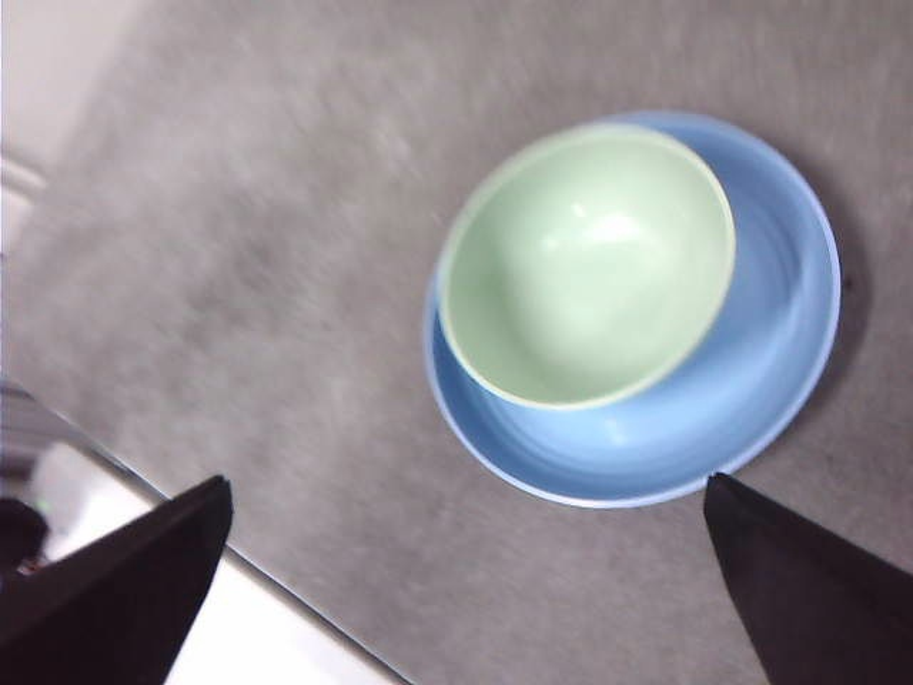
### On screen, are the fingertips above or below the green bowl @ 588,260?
below

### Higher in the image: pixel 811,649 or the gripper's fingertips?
the gripper's fingertips

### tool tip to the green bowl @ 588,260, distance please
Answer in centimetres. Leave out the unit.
24

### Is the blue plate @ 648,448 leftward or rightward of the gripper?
right

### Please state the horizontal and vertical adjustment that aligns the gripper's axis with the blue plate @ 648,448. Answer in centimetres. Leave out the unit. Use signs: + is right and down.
[8, 8]

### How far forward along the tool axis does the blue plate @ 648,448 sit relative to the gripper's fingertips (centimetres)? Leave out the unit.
16

